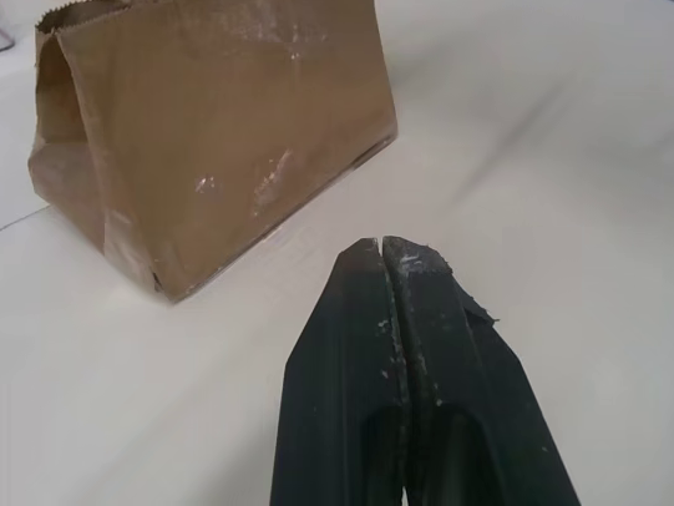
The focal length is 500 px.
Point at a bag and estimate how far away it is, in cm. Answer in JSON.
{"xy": [218, 96], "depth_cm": 24.3}
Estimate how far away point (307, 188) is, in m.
0.30
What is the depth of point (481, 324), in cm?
7.0
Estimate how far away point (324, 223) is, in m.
0.30
